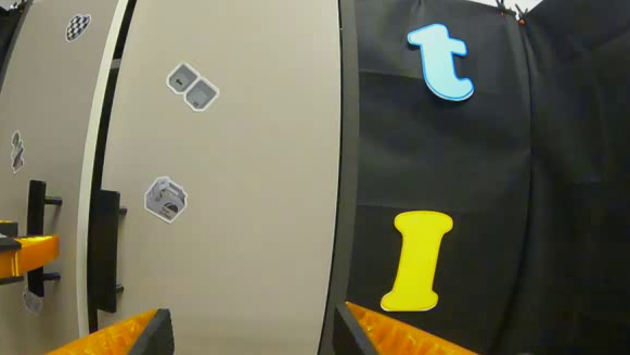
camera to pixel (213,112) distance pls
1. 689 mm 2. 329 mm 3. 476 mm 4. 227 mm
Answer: 2.
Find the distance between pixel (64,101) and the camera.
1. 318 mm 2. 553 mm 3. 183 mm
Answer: 1.
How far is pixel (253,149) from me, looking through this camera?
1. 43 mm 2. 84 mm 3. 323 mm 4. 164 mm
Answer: 3.
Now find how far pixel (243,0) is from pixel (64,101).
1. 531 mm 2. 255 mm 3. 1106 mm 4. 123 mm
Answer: 2.
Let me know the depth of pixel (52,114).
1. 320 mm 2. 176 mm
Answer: 1.
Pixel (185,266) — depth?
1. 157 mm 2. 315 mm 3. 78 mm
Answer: 2.
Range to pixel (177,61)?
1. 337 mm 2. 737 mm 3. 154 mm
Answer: 1.
